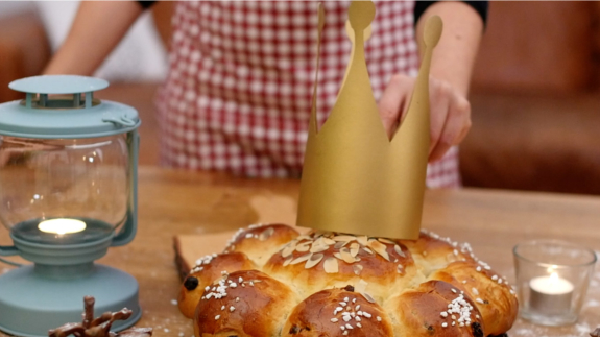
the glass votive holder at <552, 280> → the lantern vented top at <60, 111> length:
45 centimetres
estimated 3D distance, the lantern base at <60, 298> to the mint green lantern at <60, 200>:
8 centimetres
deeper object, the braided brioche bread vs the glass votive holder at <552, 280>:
the glass votive holder
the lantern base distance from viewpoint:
105 centimetres
